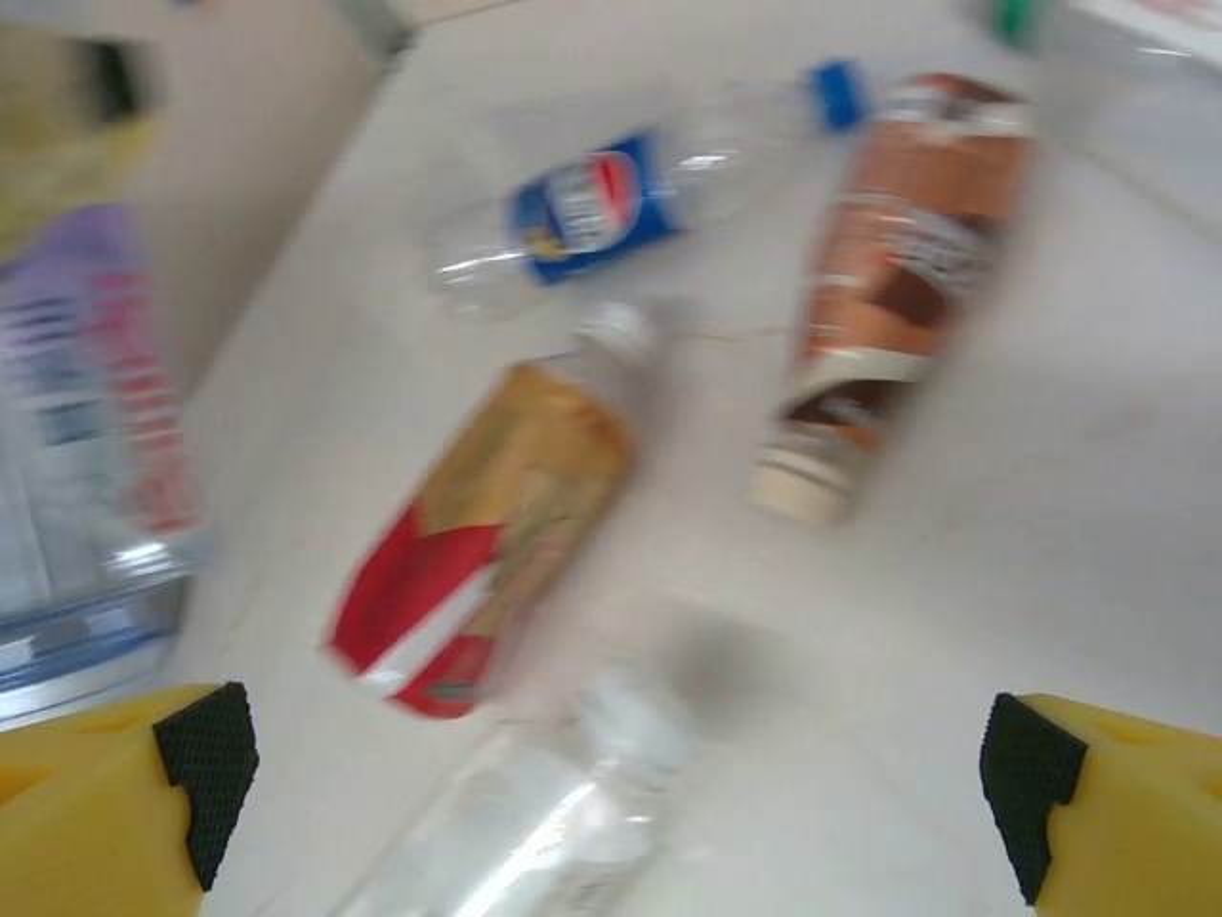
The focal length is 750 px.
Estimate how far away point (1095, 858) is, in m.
0.07
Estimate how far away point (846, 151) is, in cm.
34.6
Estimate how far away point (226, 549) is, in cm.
46.7
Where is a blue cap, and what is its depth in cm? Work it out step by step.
Location: (837, 86)
Edge pixels: (827, 64), (853, 127)
Apparent size = √((853 - 827)² + (127 - 64)²) = 68 px
True size ≈ 2.9 cm
Depth = focal length × true size / apparent size = 750 × 2.9 / 68 = 32.0 cm
